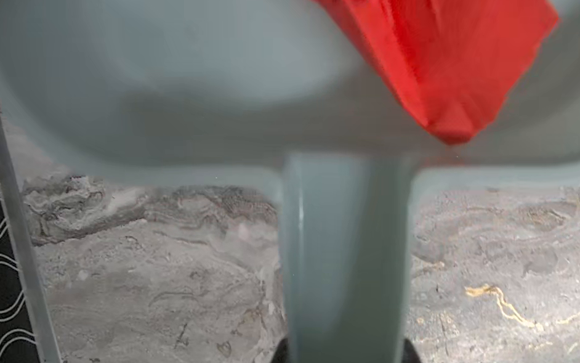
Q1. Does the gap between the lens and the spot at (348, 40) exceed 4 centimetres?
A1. yep

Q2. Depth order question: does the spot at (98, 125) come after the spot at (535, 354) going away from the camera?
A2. nope

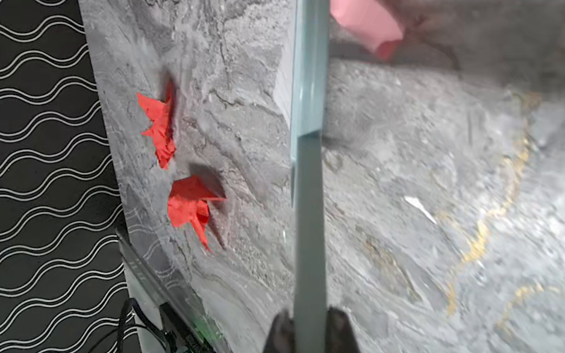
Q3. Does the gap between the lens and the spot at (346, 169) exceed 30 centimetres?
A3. nope

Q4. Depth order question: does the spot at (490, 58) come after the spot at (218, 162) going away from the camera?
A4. nope

